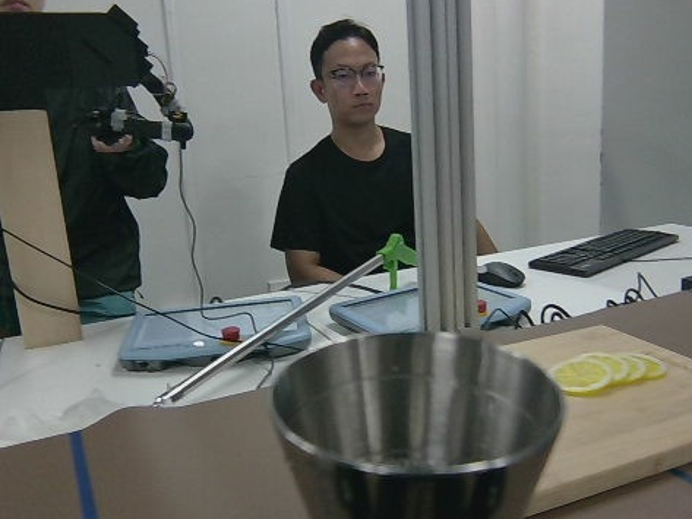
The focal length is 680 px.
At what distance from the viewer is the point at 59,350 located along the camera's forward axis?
3.771 ft

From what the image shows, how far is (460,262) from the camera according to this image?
0.740 meters

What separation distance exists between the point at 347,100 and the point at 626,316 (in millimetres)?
1060

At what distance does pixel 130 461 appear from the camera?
22.18 inches

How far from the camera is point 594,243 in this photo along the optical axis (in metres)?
1.634

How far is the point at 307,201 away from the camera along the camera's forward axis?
178.8 centimetres

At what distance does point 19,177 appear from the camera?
1116 mm

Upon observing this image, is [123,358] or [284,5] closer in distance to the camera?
[123,358]

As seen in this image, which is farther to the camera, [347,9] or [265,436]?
[347,9]

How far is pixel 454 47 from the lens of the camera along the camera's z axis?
2.264 feet

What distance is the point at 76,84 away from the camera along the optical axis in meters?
1.119

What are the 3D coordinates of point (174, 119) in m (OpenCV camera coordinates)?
(-0.314, -0.258, 1.248)

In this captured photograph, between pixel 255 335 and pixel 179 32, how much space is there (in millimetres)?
1740

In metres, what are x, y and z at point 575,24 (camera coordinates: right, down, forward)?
(0.848, -0.870, 2.496)

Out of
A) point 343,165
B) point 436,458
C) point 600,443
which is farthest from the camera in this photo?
point 343,165

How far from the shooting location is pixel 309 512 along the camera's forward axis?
0.115 metres

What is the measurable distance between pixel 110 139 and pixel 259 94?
134.2 centimetres

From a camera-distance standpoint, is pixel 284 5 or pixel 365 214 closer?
pixel 365 214

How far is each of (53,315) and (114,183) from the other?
44.9cm

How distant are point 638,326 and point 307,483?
78.8cm

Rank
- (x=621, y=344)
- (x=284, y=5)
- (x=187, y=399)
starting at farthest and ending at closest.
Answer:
(x=284, y=5) > (x=187, y=399) > (x=621, y=344)

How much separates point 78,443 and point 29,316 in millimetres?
640

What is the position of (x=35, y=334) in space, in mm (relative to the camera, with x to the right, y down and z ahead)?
(-529, 127, 1167)
